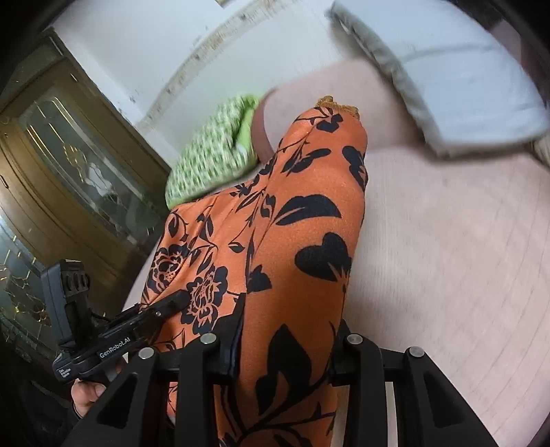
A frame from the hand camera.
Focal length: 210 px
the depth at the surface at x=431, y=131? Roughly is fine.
The surface at x=431, y=131 sits about 24 cm away.
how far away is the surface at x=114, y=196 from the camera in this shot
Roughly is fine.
That's 95 cm.
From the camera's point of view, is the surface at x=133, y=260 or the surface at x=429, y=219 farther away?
Probably the surface at x=133, y=260.
